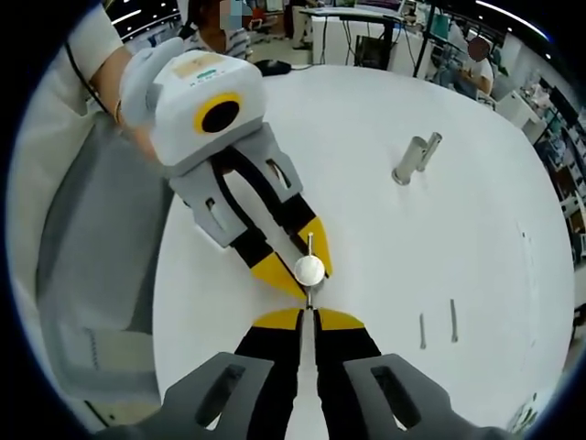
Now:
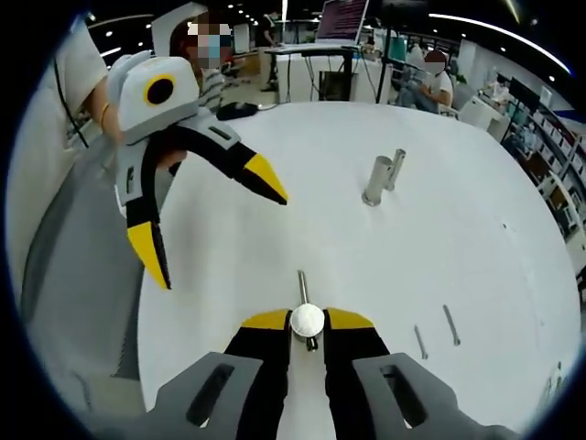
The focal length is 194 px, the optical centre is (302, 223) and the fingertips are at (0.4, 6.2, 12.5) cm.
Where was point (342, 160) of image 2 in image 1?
[376, 133]
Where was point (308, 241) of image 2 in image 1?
[331, 212]
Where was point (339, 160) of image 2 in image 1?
[373, 132]
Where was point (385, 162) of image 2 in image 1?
[420, 144]
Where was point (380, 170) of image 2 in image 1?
[414, 151]
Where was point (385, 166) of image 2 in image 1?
[420, 148]
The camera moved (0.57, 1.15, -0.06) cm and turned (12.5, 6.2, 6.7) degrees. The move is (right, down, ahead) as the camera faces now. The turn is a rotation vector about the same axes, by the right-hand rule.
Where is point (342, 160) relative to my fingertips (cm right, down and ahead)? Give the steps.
Match in image 1: (376, 133)
Lens distortion: too large to triangulate
Depth ≈ 29.2 cm
Right of the camera ≈ 6.3 cm
Down from the camera ≈ -9.9 cm
Offset = (right, down, depth) − fingertips = (6.3, -9.9, 29.2) − (0.4, 6.2, 12.5) = (5.9, -16.1, 16.7) cm
Between the fingers? no
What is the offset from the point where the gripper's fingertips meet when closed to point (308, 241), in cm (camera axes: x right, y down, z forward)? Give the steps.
Match in image 1: (331, 212)
Lens distortion: small
Corrected for the turn = (331, 212) rotated by (-12.5, -6.2, -6.7) degrees = (311, 252)
Disparity in y = 252 − 241 = 11 px
Pixels from centre = 252 − 223 = 29 px
Depth = (focal length × move down − pixels from centre × move ahead) ÷ disparity = (194 × 1.15 − 29 × (-0.06)) ÷ 11 = (223.1 − (-1.74)) ÷ 11 = 224.84 ÷ 11 = 20.4 cm
Right of the camera = (x − centre x) × depth ÷ focal length = (308 − 302) × 20.4 ÷ 194 = 0.6 cm
Down from the camera = (y − centre y) × depth ÷ focal length = (241 − 223) × 20.4 ÷ 194 = 1.9 cm
Offset = (right, down, depth) − fingertips = (0.6, 1.9, 20.4) − (0.4, 6.2, 12.5) = (0.2, -4.3, 7.9) cm
Between the fingers? no
